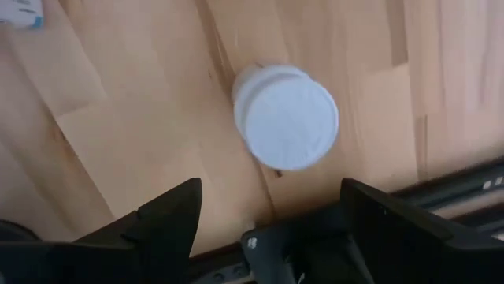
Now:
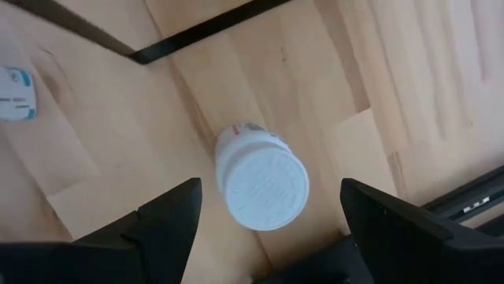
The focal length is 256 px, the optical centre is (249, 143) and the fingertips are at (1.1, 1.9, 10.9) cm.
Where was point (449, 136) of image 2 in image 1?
[487, 106]
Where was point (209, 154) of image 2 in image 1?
[225, 89]
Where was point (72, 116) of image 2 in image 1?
[82, 32]
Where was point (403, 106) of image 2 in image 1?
[444, 65]
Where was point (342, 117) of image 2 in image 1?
[375, 69]
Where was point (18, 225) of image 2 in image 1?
[26, 142]
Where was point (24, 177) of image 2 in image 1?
[30, 91]
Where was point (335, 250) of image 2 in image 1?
[341, 208]
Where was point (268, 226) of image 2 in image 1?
[287, 164]
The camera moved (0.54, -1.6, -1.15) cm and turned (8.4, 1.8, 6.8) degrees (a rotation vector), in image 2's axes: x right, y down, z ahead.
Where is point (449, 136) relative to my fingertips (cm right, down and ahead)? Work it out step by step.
Match in image 1: (487, 106)
Lens distortion: small
Corrected for the turn = (487, 106) rotated by (-8.4, -1.8, -6.8) degrees = (465, 118)
Shift in y = 118 − 136 = -18 px
Pixels from centre = 118 − 143 = -25 px
Depth = (focal length × move down − pixels from centre × move ahead) / shift = (256 × (-1.6) − (-25) × (-1.15)) / (-18) = (-409.6 − 28.75) / (-18) = -438.35 / (-18) = 24.4 cm
Right of the camera ≈ 19.3 cm
Down from the camera ≈ -0.6 cm
Offset = (right, down, depth) − fingertips = (19.3, -0.6, 24.4) − (1.1, 1.9, 10.9) = (18.2, -2.5, 13.5) cm
Between the fingers? no
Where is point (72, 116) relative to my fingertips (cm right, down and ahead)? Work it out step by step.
Match in image 1: (82, 32)
Lens distortion: small
Corrected for the turn = (82, 32) rotated by (-8.4, -1.8, -6.8) degrees = (69, 92)
Shift in y = 92 − 116 = -24 px
Pixels from centre = 92 − 143 = -51 px
Depth = (focal length × move down − pixels from centre × move ahead) / shift = (256 × (-1.6) − (-51) × (-1.15)) / (-24) = (-409.6 − 58.65) / (-24) = -468.25 / (-24) = 19.5 cm
Right of the camera ≈ -13.7 cm
Down from the camera ≈ -2.1 cm
Offset = (right, down, depth) − fingertips = (-13.7, -2.1, 19.5) − (1.1, 1.9, 10.9) = (-14.8, -4.0, 8.6) cm
Between the fingers? no
